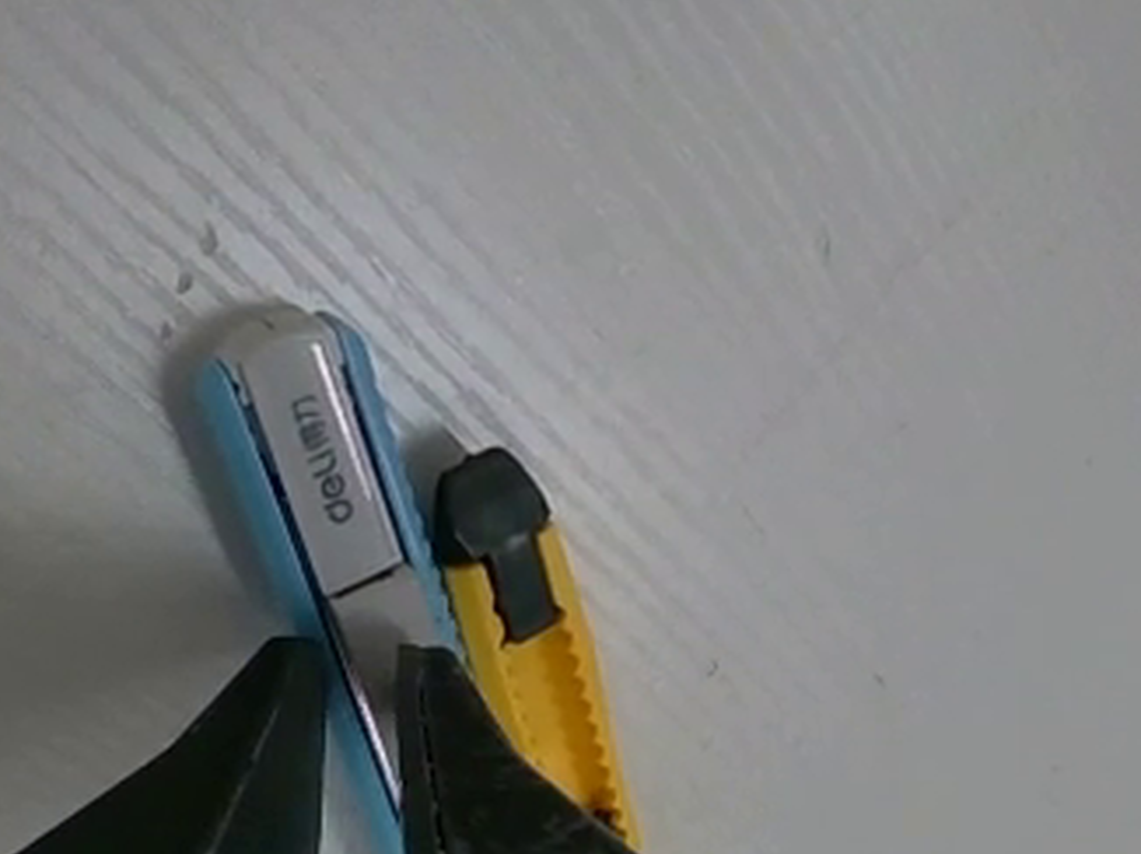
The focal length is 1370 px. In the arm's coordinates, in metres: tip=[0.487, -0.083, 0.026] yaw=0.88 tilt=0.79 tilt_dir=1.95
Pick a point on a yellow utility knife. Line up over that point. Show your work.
Yellow utility knife: at (519, 614)
Where the gripper would land: (348, 664)
Error right in the picture ≈ 0.019 m
Error up in the picture ≈ 0.003 m
Picture right, in the arm's axes = (cos(yaw), sin(yaw)) = (cos(0.88), sin(0.88)) = (0.637, 0.771)
Picture up, in the arm's axes = (-sin(yaw), cos(yaw)) = (-0.771, 0.637)
Move = error right × picture right + error up × picture up = 0.019 × (0.637, 0.771) + 0.003 × (-0.771, 0.637) = (0.010, 0.017) m
Goal = tip + move = (0.487, -0.083) + (0.010, 0.017) = (0.497, -0.066) m
Distance to move = √(0.010² + 0.017²) = 0.01972 m
Lined up before moving (within 0.02 m)? 0.01972 < 0.02, so yes
